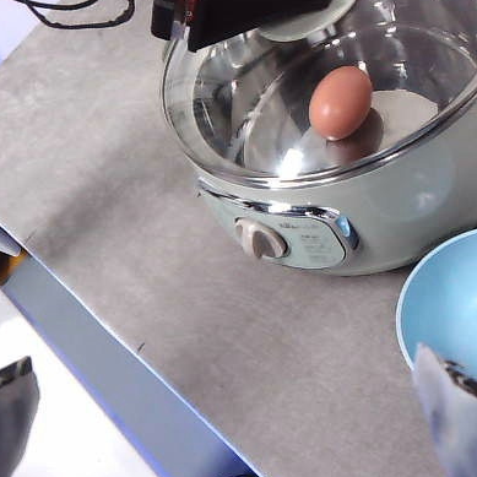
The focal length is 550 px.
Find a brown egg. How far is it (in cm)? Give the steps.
Pixel: (340, 102)
Endpoints: (314, 130), (367, 77)
Span in the image = √((367 - 314)² + (130 - 77)²) = 75 px
Actual span ≈ 5.3 cm
Distance from the camera = focal length × actual span / span in the image = 550 × 5.3 / 75 = 38.9 cm
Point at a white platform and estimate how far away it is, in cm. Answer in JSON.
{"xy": [77, 464], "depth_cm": 45.4}
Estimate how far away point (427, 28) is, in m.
0.41
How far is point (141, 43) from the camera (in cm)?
69.9
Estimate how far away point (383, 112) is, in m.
0.46
